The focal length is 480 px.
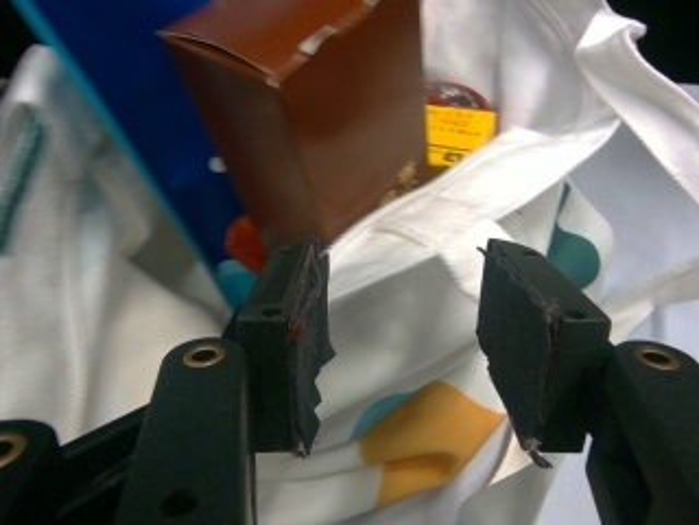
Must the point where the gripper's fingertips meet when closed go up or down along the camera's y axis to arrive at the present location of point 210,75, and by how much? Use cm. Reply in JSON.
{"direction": "up", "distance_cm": 5.1}

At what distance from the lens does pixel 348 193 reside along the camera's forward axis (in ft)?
0.487

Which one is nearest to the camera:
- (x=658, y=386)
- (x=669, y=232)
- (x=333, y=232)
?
(x=658, y=386)

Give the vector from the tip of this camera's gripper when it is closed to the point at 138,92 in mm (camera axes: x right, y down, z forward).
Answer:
(-77, -54, 36)

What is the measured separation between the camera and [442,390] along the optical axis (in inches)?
8.30

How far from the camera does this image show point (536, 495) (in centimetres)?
20.6

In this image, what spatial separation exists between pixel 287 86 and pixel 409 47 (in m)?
0.045

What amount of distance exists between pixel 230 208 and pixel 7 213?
0.077 meters

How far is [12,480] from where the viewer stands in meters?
0.051

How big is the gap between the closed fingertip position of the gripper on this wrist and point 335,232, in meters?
0.046

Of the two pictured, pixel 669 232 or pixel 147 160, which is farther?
pixel 669 232

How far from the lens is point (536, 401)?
79 millimetres

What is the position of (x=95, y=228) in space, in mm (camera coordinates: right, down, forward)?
(-90, -12, 170)

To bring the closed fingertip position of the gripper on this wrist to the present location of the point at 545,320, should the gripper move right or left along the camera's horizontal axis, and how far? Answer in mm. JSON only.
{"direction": "right", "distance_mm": 19}

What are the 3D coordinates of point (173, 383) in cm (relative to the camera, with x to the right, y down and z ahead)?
(-2.4, 1.7, 6.5)

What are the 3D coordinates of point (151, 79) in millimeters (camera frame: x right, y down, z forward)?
(-62, -57, 149)

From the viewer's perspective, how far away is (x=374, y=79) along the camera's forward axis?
132 mm

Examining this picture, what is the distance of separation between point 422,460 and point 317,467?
0.146 feet

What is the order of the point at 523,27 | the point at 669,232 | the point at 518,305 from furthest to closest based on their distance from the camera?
1. the point at 669,232
2. the point at 523,27
3. the point at 518,305

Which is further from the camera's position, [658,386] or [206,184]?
[206,184]

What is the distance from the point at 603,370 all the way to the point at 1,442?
82 millimetres

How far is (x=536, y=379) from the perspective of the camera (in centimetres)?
7.9

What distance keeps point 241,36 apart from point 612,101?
14.0 centimetres

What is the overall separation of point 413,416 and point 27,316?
5.78 inches

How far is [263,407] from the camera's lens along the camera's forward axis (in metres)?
0.077

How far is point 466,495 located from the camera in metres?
0.214
